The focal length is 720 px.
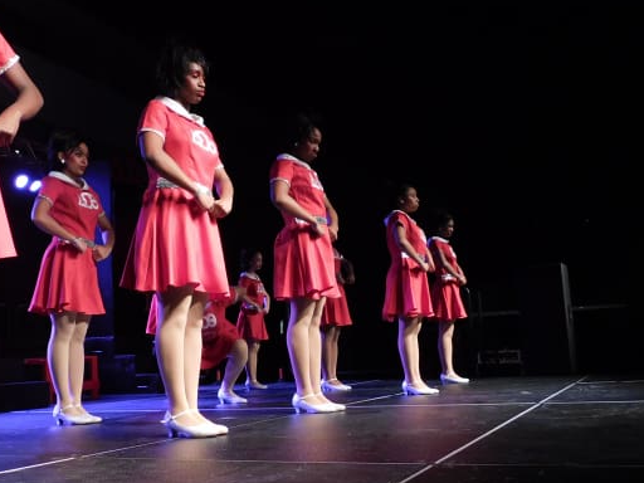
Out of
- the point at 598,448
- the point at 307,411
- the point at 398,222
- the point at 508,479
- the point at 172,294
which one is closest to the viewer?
the point at 508,479

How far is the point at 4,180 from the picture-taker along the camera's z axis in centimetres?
866

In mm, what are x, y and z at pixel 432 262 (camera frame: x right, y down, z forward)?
(830, 158, 5606)

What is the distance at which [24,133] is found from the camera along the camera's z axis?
26.0ft

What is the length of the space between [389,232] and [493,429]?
296 cm

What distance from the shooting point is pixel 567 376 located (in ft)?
20.4

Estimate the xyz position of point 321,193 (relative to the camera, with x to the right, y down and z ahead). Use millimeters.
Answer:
(-9, -257, 3802)

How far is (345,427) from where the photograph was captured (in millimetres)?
2558

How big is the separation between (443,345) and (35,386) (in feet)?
10.9

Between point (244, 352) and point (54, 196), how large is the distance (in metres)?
2.41

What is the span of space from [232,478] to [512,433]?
0.96 meters

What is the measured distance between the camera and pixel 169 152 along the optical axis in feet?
8.59

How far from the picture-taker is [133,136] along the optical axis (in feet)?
30.3

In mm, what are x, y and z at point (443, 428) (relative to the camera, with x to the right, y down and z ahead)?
(385, 602, 2366)

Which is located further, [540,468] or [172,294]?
[172,294]

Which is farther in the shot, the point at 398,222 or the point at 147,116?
the point at 398,222

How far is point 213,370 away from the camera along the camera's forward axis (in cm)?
992

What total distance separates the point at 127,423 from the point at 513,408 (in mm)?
1725

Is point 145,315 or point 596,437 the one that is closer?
point 596,437

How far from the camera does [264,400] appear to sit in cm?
487

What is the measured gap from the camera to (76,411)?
3457mm

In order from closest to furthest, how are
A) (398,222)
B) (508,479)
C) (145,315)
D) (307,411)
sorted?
(508,479)
(307,411)
(398,222)
(145,315)

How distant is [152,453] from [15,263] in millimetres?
8382
